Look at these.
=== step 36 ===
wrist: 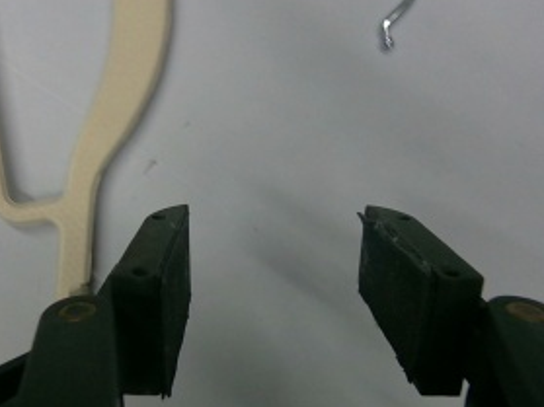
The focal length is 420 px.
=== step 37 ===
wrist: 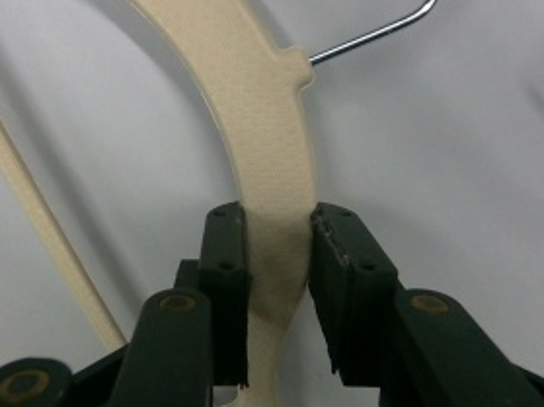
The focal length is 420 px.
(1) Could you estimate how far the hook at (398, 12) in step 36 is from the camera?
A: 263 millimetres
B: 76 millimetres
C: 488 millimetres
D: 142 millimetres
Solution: D
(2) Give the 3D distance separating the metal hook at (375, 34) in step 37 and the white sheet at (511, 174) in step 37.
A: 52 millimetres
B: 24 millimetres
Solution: A
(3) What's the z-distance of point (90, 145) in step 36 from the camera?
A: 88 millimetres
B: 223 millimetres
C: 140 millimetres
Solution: C
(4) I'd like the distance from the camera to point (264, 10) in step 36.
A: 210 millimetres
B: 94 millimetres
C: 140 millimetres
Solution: C
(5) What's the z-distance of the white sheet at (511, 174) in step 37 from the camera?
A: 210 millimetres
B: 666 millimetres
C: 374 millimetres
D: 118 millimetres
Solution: D
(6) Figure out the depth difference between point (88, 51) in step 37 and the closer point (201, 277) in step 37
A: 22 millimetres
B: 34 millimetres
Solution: B
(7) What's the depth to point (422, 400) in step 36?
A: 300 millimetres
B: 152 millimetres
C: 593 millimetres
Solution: B
